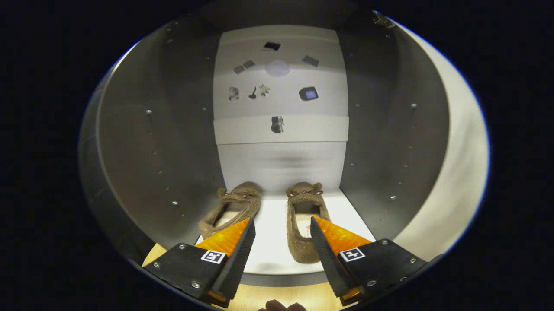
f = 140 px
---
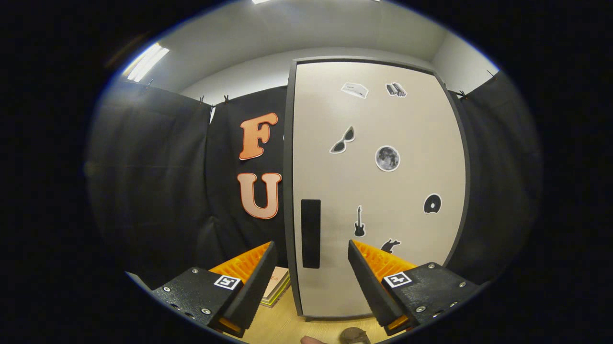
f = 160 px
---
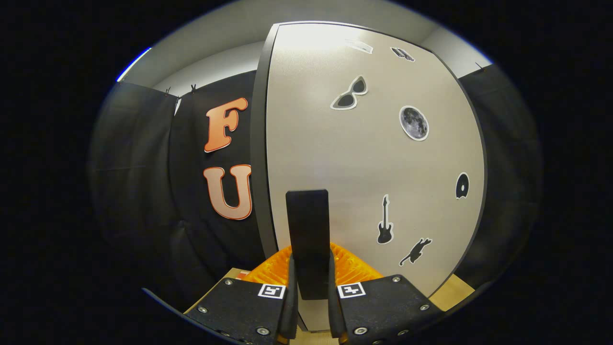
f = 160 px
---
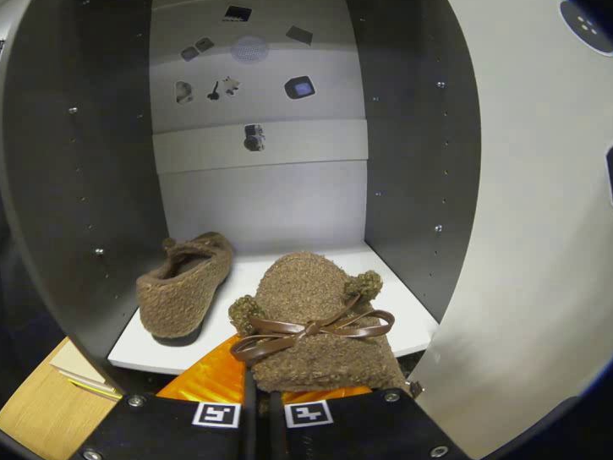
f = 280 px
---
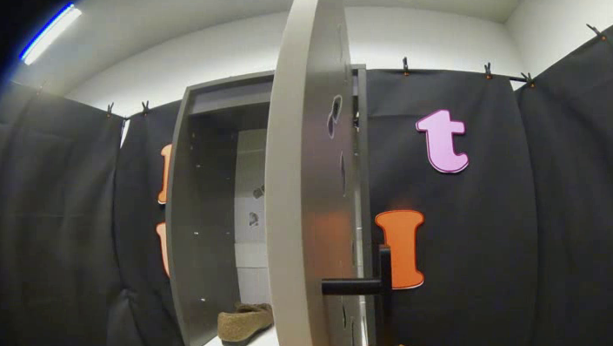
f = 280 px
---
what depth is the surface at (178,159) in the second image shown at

That's 757 mm.

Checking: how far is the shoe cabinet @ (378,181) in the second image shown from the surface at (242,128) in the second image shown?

roughly 1009 mm

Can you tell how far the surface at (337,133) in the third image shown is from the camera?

Around 143 mm.

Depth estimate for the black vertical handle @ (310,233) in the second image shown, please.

About 260 mm from the camera.

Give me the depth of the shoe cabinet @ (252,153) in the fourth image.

392 mm or so.

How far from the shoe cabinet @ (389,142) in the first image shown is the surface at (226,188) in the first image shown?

They're about 411 mm apart.

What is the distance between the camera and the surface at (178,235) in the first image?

Roughly 150 mm.

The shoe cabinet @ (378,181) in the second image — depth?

It's 240 mm away.

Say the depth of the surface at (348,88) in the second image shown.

Depth: 245 mm.

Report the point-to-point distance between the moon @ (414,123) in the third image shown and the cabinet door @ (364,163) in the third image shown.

Around 85 mm.

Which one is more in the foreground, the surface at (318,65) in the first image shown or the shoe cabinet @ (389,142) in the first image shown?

The shoe cabinet @ (389,142) in the first image shown is nearer the lens.

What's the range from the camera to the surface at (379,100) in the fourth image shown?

337 mm, roughly.

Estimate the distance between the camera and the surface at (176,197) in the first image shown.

173 mm or so.

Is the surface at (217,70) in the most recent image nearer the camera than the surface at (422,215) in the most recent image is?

No

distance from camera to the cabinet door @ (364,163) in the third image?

It's roughly 144 mm from the lens.

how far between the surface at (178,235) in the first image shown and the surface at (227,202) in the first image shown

Around 123 mm, point to point.

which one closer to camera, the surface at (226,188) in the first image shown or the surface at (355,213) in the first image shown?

That's the surface at (355,213) in the first image shown.

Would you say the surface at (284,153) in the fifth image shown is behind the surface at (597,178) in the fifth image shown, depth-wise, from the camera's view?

No

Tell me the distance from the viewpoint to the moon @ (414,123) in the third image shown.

Depth: 138 mm.

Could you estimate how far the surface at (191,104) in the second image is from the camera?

804 mm from the camera.

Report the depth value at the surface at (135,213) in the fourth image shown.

Roughly 302 mm from the viewpoint.

